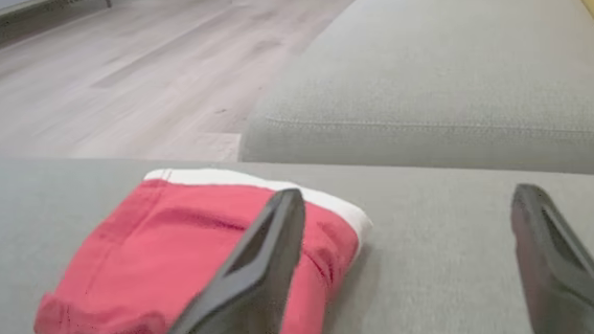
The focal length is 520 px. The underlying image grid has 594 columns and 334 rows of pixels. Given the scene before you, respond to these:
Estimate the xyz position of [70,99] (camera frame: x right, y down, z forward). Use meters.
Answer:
(-0.732, -0.221, 1.865)

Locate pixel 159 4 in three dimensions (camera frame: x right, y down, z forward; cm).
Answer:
(-77.3, -93.5, 315.9)

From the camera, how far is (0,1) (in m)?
2.552

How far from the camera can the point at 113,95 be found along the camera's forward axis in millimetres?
1857

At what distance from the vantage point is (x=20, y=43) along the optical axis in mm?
2661

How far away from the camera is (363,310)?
0.302 meters

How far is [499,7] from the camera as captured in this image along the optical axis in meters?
0.946

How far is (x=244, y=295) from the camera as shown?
0.084 metres

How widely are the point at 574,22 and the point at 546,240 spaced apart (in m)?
0.960

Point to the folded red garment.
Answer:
(190, 282)

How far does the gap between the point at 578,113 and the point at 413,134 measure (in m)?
0.208

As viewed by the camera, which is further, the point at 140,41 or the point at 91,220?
the point at 140,41

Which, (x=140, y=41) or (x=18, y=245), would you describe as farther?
(x=140, y=41)

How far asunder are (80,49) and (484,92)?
219.2cm

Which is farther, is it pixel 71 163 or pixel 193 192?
pixel 71 163

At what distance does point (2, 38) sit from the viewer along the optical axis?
2.773 metres

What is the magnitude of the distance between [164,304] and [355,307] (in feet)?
0.343

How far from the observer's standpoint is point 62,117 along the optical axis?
68.27 inches
